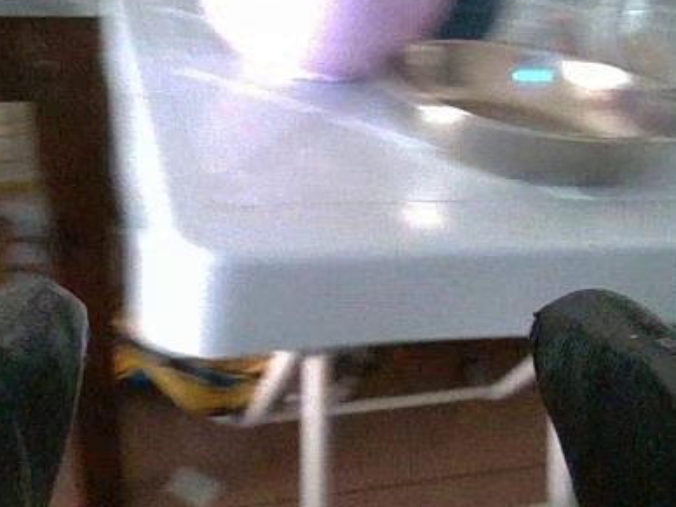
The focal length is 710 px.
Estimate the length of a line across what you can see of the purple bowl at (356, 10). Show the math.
Real size: about 13.5 cm
Endpoints: (200, 0), (445, 16)
Apparent size = sqrt((445 - 200)^2 + (16 - 0)^2) = 246 px
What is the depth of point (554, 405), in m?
0.095
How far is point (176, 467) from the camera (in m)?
1.056
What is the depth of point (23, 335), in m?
0.082
